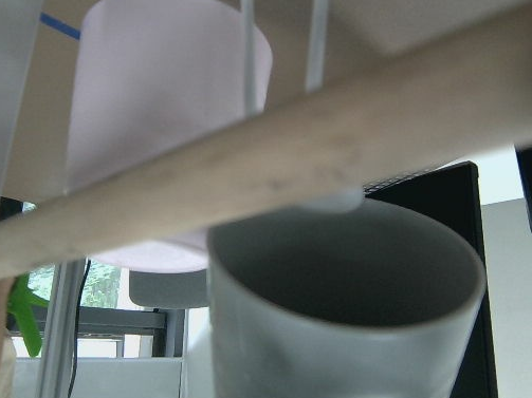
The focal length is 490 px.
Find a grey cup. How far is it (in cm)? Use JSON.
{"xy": [343, 314], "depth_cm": 13.7}
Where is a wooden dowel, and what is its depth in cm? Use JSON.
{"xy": [521, 76], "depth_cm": 4.6}
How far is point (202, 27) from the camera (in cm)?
16.1
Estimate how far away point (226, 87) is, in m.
0.16
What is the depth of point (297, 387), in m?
0.10
